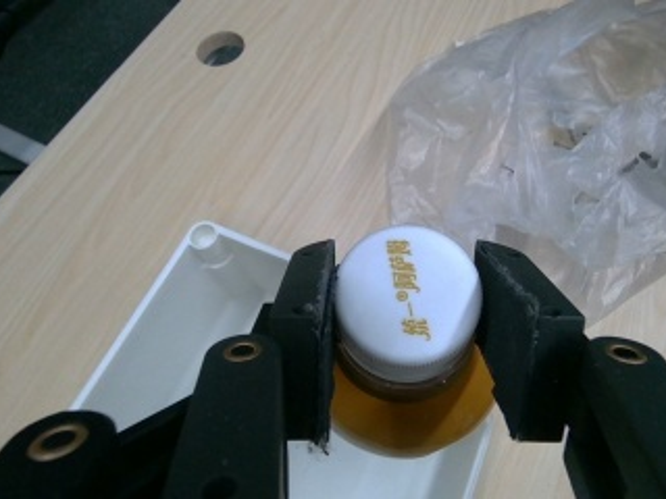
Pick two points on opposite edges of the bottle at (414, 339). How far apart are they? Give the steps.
Real size ≈ 5.0 cm
Opposite edges: (410, 456), (418, 228)
Apparent size = √((418 − 410)² + (456 − 228)²) = 228 px
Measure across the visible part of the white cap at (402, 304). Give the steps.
Real size ≈ 2.9 cm
Opposite edges: (336, 304), (479, 304)
Apparent size = 479 − 336 = 143 px
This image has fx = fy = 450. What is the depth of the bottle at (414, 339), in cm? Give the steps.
Distance from the camera = focal length × real size / apparent size = 450 × 5.0 / 228 = 9.9 cm
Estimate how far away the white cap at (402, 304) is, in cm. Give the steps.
Distance from the camera = focal length × real size / apparent size = 450 × 2.9 / 143 = 9.1 cm
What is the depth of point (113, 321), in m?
0.344
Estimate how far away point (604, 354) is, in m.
0.069
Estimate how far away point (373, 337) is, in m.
0.086
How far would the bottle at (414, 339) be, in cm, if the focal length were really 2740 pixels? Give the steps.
Distance from the camera = focal length × real size / apparent size = 2740 × 5.0 / 228 = 60.1 cm
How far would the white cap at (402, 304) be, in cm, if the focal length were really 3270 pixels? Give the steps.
Distance from the camera = focal length × real size / apparent size = 3270 × 2.9 / 143 = 66.3 cm
